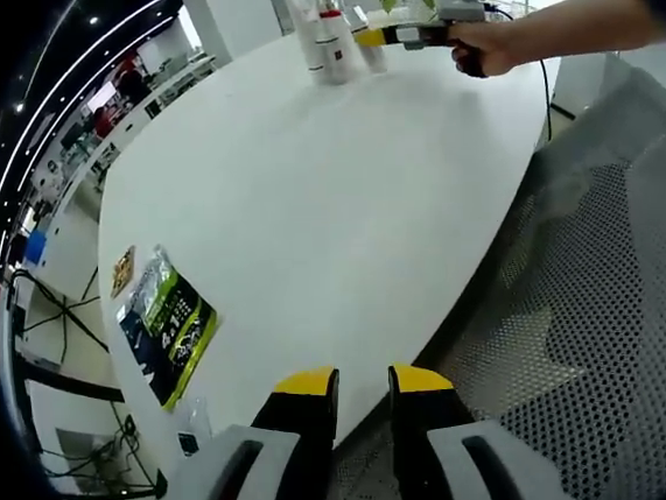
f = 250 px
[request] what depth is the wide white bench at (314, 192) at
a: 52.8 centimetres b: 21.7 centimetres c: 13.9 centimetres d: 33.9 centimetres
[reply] b
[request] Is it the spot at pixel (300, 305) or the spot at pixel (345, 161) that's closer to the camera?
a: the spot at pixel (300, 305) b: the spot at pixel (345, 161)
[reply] a
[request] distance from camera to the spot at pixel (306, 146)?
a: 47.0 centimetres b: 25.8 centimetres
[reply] b
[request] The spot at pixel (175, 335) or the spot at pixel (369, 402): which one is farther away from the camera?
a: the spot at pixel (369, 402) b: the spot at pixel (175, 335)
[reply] b
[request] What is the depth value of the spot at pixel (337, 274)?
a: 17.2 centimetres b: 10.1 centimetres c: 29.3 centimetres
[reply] a
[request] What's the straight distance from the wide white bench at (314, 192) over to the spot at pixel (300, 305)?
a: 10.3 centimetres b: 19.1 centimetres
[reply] a
